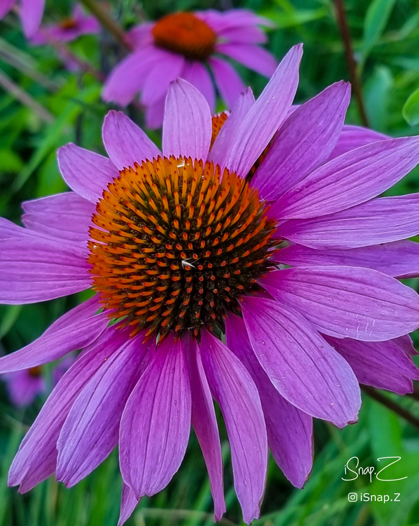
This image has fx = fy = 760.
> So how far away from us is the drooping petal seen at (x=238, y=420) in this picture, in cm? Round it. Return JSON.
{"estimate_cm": 15}
